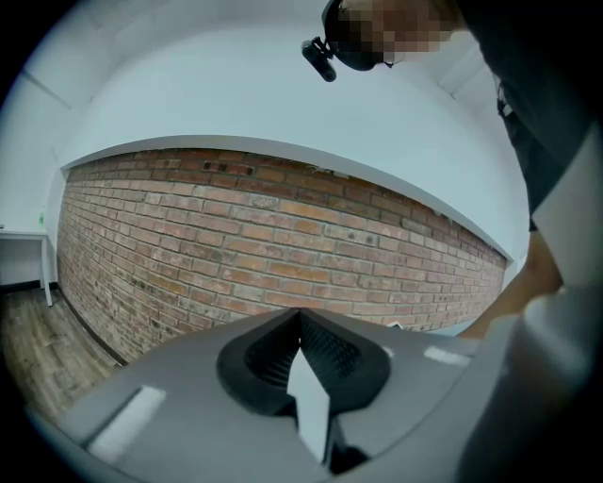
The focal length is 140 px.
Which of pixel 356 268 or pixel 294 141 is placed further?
pixel 356 268

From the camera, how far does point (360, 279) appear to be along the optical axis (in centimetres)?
54.3

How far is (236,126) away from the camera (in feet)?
1.198

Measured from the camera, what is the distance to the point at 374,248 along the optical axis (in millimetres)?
553

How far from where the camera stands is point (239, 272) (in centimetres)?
49.5

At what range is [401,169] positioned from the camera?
1.386 feet

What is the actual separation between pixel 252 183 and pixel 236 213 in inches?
5.15

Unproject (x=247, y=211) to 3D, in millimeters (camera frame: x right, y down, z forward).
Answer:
(-197, -108, 504)

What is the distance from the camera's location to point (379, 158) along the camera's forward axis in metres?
0.413

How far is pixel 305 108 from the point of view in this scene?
390mm

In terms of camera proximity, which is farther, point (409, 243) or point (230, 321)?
point (409, 243)

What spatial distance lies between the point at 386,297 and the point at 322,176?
592 mm

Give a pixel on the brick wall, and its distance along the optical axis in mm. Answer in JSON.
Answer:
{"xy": [284, 256], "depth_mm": 514}

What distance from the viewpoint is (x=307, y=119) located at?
0.390 m

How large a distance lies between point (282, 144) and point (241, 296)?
547mm

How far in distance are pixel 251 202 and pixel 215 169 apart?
21.9 centimetres

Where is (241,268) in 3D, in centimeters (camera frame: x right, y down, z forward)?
(-21.7, 10.2, 49.8)

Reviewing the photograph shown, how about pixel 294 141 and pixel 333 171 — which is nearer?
pixel 294 141
